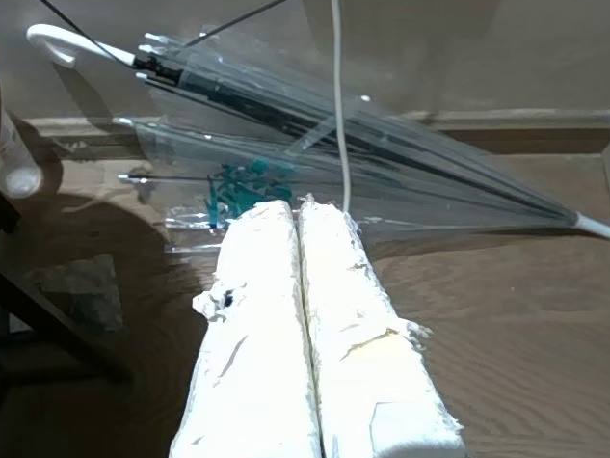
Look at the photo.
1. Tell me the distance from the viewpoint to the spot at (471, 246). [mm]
790 millimeters
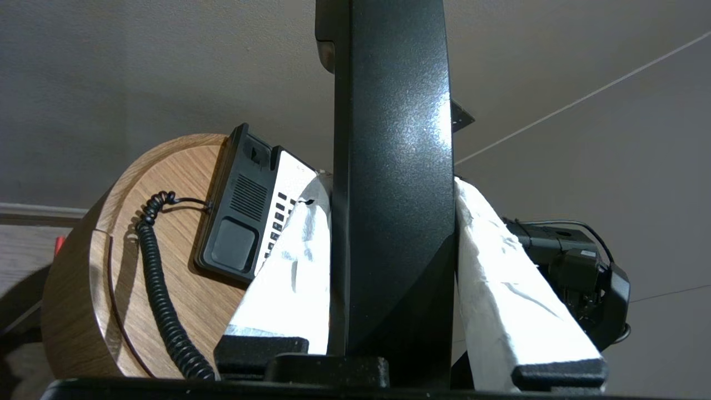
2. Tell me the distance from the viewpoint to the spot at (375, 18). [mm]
107 millimeters
